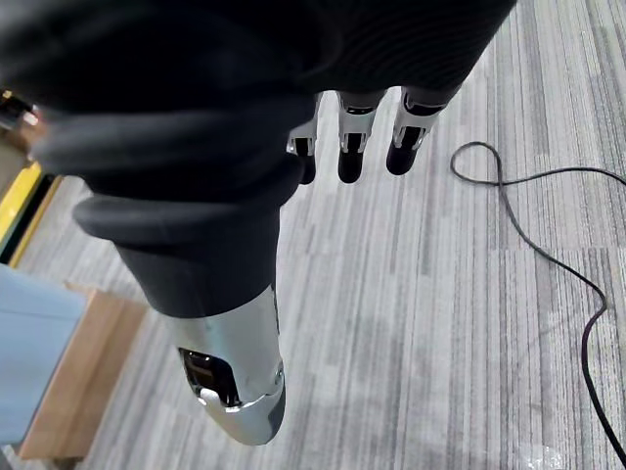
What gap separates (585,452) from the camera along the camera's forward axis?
1.414 ft

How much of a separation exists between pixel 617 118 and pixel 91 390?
5.352 feet

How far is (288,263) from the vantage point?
889mm

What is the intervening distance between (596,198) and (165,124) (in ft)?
2.636

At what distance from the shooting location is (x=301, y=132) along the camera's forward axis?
0.452 feet

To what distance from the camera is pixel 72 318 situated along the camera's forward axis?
3.203 feet

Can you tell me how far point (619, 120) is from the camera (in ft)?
1.943

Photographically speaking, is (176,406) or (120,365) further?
(120,365)

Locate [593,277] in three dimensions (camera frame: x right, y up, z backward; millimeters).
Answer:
(519, -59, -527)

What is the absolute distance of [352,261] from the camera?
2.515ft

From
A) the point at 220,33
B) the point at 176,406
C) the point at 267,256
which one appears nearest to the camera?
the point at 220,33

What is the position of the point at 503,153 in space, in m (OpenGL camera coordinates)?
(0.462, 0.214, -0.690)

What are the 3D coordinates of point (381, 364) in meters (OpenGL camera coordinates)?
(0.162, -0.252, -0.622)

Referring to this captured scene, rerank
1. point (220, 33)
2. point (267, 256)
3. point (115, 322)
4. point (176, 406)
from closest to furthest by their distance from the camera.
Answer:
point (220, 33) → point (267, 256) → point (176, 406) → point (115, 322)

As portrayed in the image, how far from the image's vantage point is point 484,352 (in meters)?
0.544

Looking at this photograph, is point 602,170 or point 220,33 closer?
point 220,33

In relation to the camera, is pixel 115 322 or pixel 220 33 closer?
pixel 220 33

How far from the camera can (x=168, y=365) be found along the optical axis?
100.3 cm

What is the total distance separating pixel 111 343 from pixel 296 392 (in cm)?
77.2

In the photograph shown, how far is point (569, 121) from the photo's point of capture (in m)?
0.644

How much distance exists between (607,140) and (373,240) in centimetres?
51.4

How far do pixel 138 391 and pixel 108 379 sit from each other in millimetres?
121

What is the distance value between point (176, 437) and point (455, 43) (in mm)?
1063
